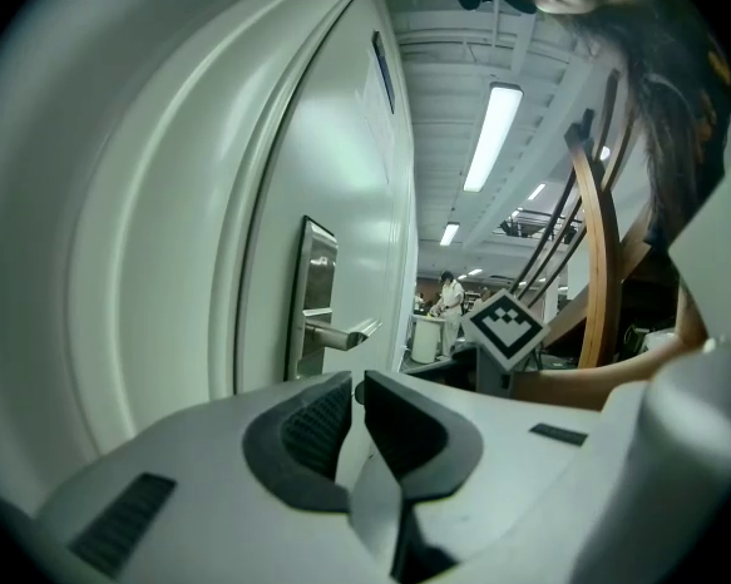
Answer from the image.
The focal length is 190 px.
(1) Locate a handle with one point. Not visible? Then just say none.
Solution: (337, 333)
